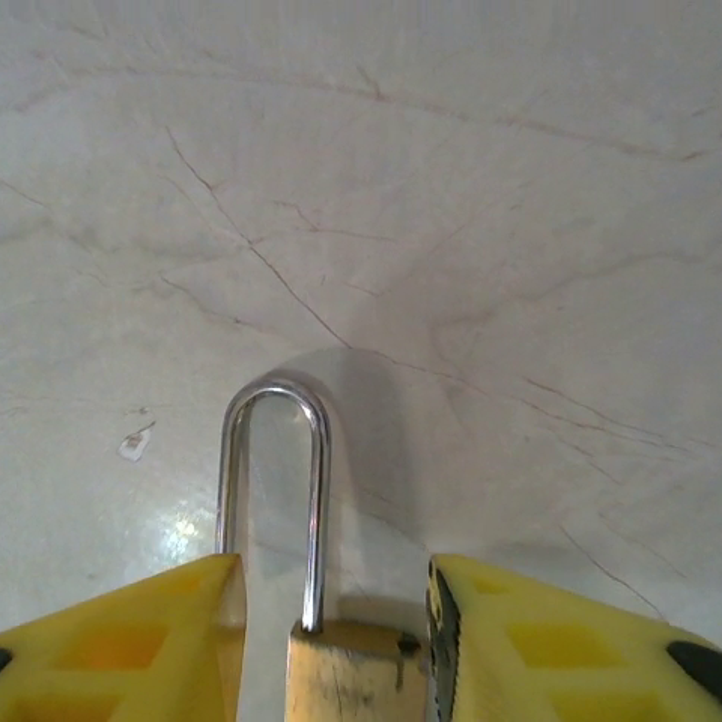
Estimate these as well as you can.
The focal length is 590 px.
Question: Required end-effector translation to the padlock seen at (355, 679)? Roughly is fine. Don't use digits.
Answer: Right zero centimetres; down four centimetres; forward one centimetre.

